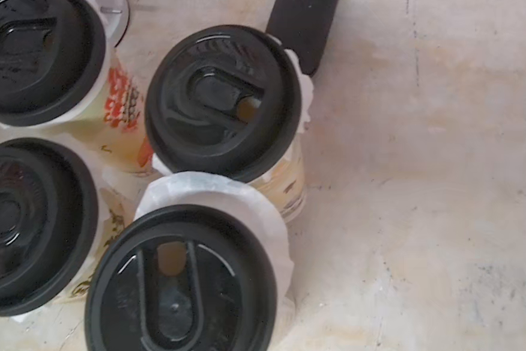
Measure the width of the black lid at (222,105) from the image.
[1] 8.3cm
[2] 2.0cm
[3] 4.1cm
1
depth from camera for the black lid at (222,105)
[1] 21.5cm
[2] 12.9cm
1
